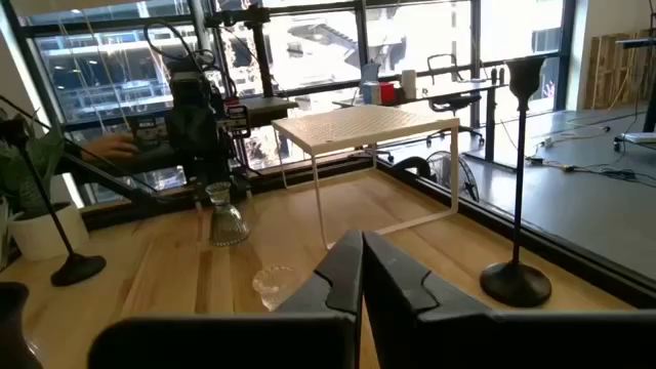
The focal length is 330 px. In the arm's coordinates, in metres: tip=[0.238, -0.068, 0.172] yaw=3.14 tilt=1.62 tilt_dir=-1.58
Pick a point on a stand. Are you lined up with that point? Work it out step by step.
Stand: pixel (516, 283)
Spot straight below the gripper: below the picture
Gap right in the picture ≈ 0.157 m
Gap up in the picture ≈ 0.200 m
Picture right, in the arm's axes = (cos(yaw), sin(yaw)) = (cos(3.14), sin(3.14)) = (-1.000, 0.002)
Picture up, in the arm's axes = (-sin(yaw), cos(yaw)) = (-0.002, -1.000)
Move = gap right · picture right + gap up · picture up = 0.157 · (-1.000, 0.002) + 0.200 · (-0.002, -1.000) = (-0.157, -0.200) m
Goal = tip + move = (0.238, -0.068) + (-0.157, -0.200) = (0.081, -0.268) m
Length of the move = √((-0.157)² + (-0.200)²) = 0.254 m
Lined up (within 0.02 m)? 0.254 ≥ 0.02, so no
